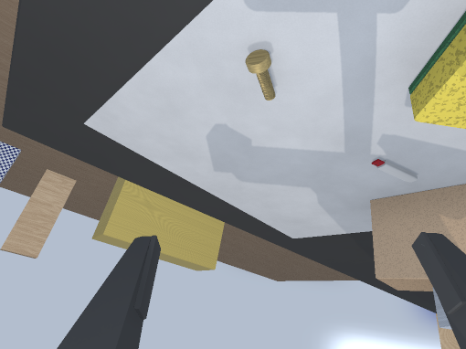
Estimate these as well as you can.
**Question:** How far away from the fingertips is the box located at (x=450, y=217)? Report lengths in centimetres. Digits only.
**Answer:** 21.9

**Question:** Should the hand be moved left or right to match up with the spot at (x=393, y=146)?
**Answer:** right

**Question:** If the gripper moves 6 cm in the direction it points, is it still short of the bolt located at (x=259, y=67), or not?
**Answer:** Yes

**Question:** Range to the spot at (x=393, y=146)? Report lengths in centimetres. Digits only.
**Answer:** 23.7

